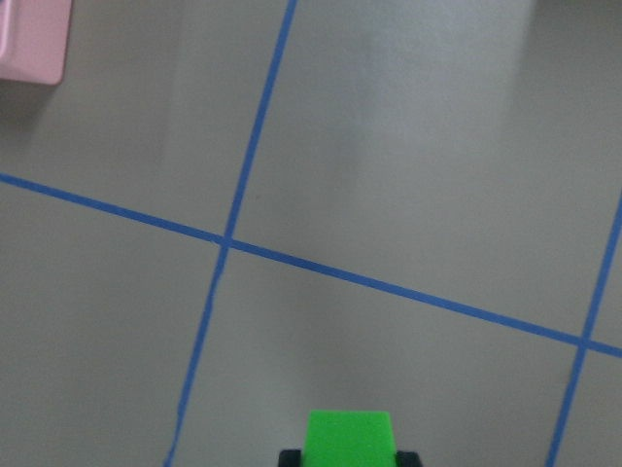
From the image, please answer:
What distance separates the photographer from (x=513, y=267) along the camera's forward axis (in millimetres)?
484

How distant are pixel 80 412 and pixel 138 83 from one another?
1.240 feet

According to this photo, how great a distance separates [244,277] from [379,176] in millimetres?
186

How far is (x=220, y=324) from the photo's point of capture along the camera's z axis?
1.644 feet

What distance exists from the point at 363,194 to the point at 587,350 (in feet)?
0.960

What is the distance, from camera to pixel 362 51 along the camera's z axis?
0.491 metres

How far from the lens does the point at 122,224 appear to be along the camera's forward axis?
0.506m

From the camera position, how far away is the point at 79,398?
0.510 m

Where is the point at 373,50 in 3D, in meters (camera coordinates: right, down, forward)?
(0.067, -0.198, 0.491)

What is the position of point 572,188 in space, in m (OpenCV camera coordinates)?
(0.279, -0.047, 0.480)

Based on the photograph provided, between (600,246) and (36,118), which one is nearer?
(600,246)

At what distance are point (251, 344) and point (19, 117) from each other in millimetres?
370

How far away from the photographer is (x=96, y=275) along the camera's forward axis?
1.667ft

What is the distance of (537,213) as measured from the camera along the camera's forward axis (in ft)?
1.581

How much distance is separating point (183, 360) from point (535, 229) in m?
0.411

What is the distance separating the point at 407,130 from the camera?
0.489 m

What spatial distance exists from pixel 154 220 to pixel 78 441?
0.874ft

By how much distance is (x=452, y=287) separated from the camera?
487mm

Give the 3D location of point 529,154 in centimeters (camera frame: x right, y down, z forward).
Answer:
(23.3, -8.4, 48.2)
